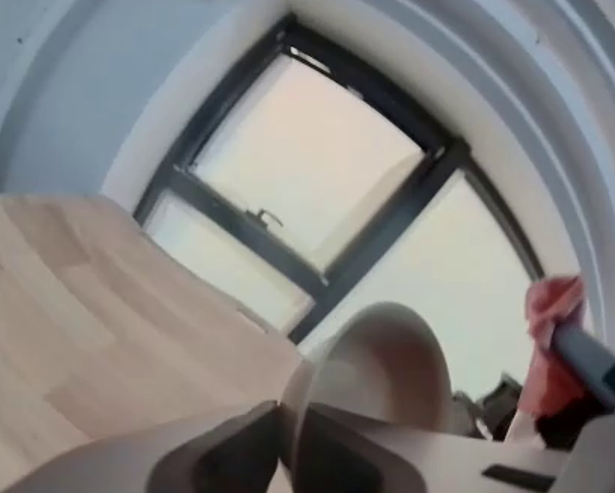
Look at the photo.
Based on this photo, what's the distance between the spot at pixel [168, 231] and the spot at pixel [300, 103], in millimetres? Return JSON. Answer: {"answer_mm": 809}
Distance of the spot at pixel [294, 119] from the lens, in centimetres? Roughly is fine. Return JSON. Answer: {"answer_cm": 93}
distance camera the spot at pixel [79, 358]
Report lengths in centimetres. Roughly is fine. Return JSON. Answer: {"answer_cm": 19}
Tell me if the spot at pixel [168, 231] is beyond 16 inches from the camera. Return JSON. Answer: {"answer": true}
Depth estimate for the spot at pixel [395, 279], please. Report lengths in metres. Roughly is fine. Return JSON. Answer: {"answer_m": 0.99}
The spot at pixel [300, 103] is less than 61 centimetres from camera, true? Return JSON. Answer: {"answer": false}
